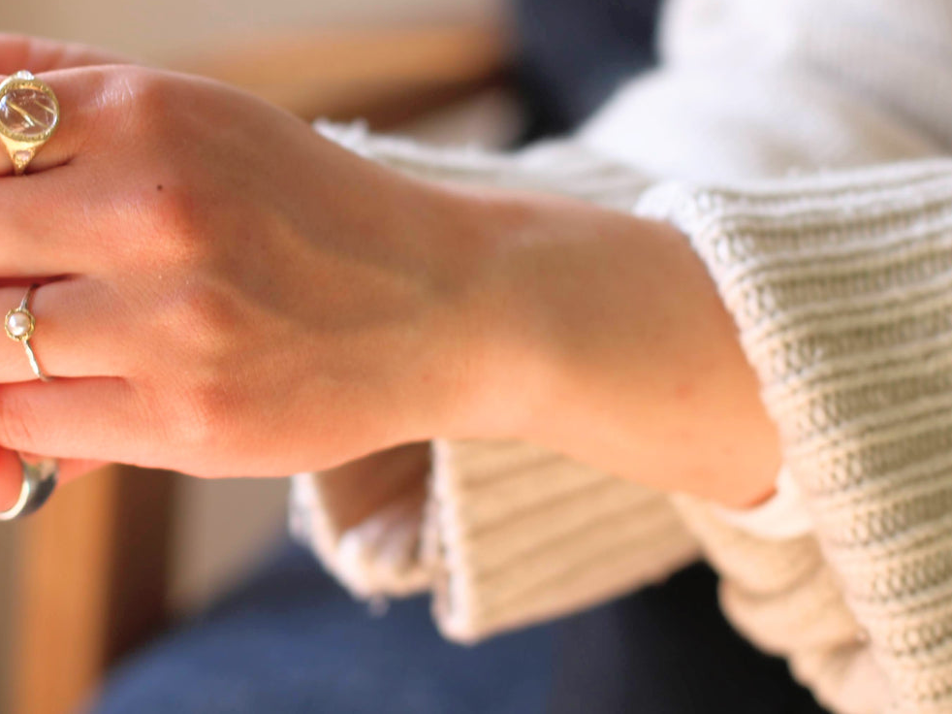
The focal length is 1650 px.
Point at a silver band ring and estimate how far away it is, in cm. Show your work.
Location: (24, 330)
Edge pixels: (21, 296), (38, 377)
Size in the image = √((38 - 21)² + (377 - 296)²) = 83 px
True size ≈ 1.8 cm
Distance from the camera = focal length · true size / size in the image = 1650 · 1.8 / 83 = 35.8 cm
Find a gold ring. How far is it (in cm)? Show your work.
Location: (24, 116)
Edge pixels: (19, 175), (27, 72)
Size in the image = √((27 - 19)² + (175 - 72)²) = 103 px
True size ≈ 2.1 cm
Distance from the camera = focal length · true size / size in the image = 1650 · 2.1 / 103 = 33.6 cm
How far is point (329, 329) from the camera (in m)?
0.36
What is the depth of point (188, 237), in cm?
34.6
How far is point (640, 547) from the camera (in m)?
0.48
